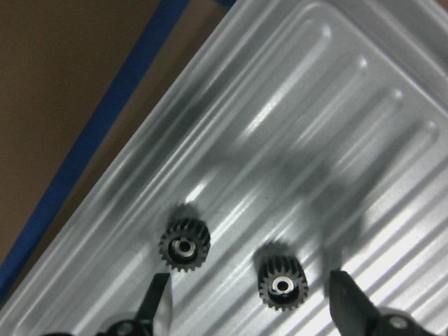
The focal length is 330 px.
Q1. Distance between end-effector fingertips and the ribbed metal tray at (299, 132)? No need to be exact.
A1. 8 cm

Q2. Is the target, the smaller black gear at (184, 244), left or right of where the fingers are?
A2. Left

